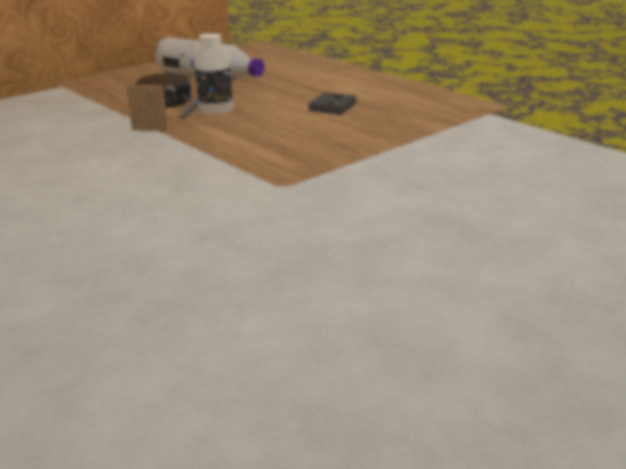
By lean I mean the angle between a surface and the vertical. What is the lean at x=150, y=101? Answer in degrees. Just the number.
1
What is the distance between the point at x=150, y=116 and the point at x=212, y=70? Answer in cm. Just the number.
11.9
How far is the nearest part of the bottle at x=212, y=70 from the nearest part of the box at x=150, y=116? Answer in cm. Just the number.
8.4
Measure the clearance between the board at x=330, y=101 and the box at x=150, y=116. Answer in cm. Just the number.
21.2
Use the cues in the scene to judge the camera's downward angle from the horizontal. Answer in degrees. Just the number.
27
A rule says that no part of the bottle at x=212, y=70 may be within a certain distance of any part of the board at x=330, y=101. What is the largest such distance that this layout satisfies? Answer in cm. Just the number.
11.8
